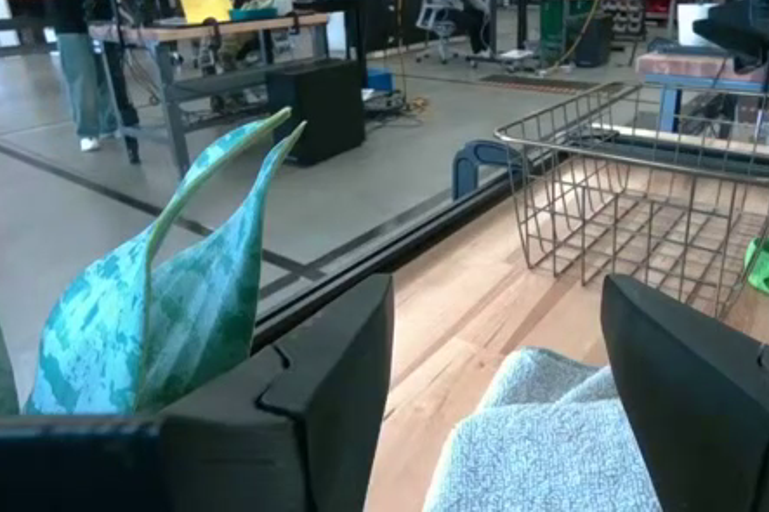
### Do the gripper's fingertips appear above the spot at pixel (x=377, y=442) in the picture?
Yes.

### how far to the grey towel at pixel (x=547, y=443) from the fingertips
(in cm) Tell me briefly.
The separation between the fingertips and the grey towel at pixel (x=547, y=443) measures 16.0cm.

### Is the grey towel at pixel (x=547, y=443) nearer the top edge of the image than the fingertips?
No.

